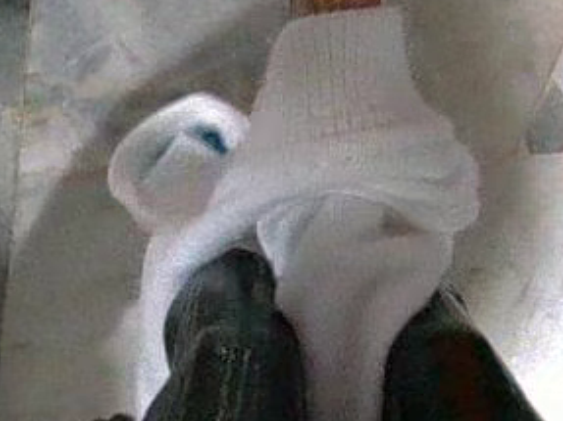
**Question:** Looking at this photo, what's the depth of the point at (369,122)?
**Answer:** 8.4 centimeters.

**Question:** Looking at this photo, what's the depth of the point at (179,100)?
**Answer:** 64.0 centimeters.

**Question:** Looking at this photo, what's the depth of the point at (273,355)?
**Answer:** 7.0 centimeters.

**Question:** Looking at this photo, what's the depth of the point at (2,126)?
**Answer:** 63.7 centimeters.

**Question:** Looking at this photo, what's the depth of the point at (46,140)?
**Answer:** 63.8 centimeters.

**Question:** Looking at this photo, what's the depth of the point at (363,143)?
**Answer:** 8.3 centimeters.

